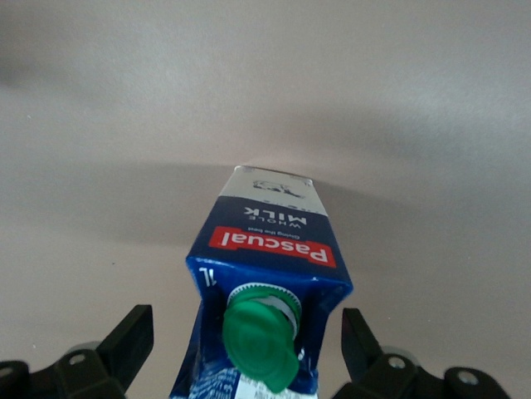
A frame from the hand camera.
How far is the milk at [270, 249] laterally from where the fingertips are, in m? 0.01 to the right
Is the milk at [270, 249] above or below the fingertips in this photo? above
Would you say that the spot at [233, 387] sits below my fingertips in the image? yes
